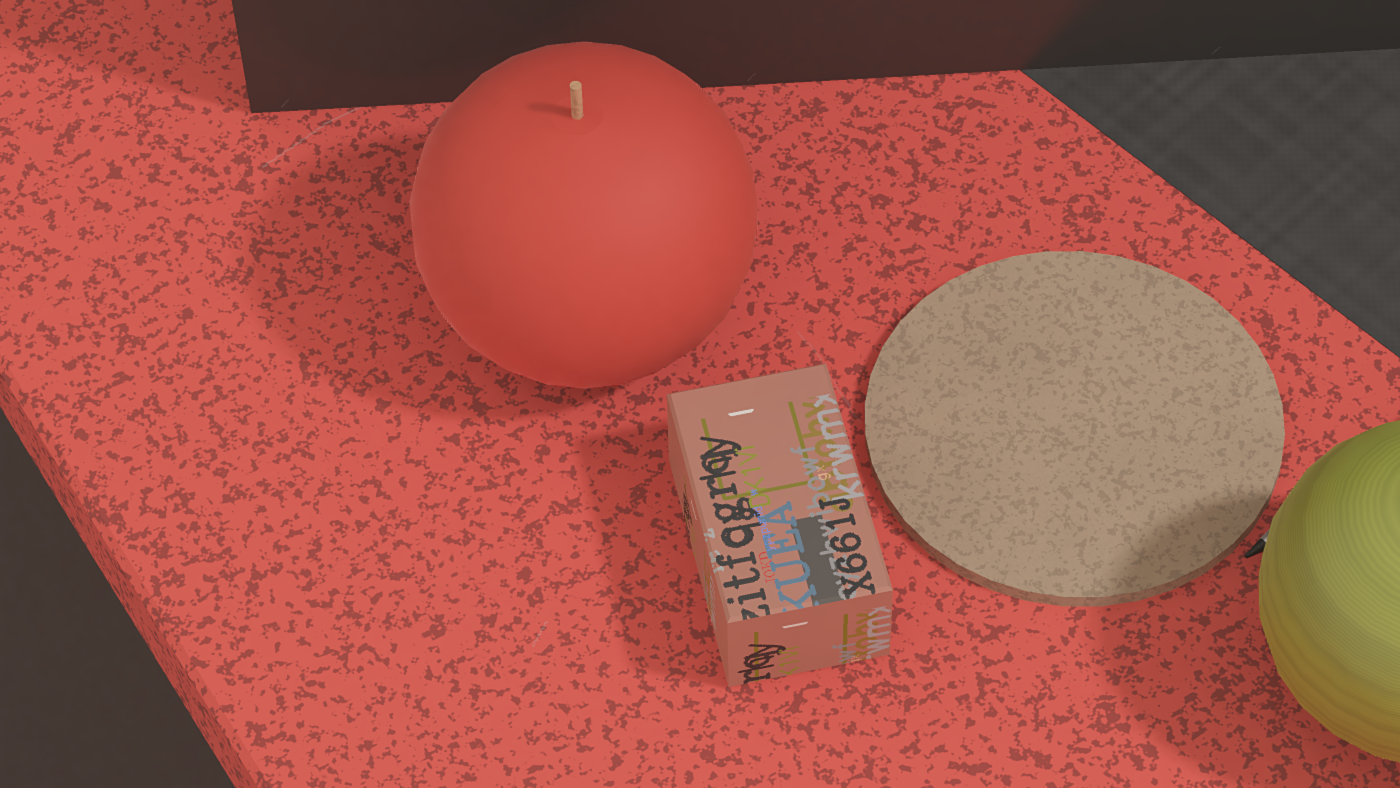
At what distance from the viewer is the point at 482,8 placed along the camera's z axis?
3.046ft

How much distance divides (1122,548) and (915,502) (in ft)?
0.153

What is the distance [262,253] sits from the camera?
3.057ft

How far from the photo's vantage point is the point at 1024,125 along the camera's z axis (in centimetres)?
95.0

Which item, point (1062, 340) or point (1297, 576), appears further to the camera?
point (1062, 340)

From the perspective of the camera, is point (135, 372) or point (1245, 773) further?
point (135, 372)

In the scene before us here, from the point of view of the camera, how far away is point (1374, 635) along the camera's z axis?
804 millimetres

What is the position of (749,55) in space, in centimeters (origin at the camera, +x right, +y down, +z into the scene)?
(1.2, -8.0, 94.8)

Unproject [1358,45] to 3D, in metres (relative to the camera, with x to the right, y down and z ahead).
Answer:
(0.158, -0.084, 0.959)

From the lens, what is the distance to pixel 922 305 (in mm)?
915

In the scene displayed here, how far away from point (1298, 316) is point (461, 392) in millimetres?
193

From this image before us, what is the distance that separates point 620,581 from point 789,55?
146 mm

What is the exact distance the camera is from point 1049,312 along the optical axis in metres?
0.914

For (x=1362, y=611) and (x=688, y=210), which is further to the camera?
(x=688, y=210)

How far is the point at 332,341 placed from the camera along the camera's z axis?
0.917 meters

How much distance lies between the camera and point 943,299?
916 mm

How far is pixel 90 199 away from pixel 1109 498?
0.251 m
